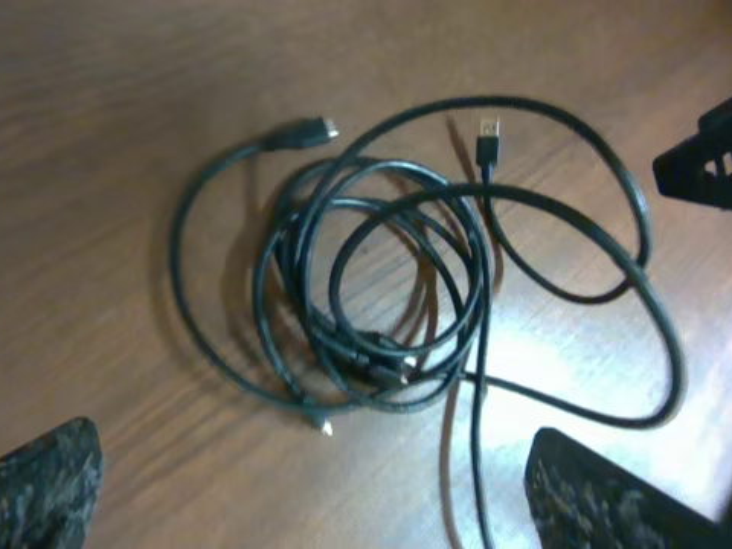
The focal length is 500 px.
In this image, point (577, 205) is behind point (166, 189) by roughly 15.1 centimetres.
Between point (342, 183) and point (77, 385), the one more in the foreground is point (77, 385).
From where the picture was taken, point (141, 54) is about 25.4 centimetres away.
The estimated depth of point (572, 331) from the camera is 37.2 centimetres.
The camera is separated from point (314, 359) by 27.1 centimetres.
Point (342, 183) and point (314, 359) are 10.4 centimetres apart.
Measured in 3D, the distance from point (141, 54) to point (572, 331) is 33.4 centimetres.
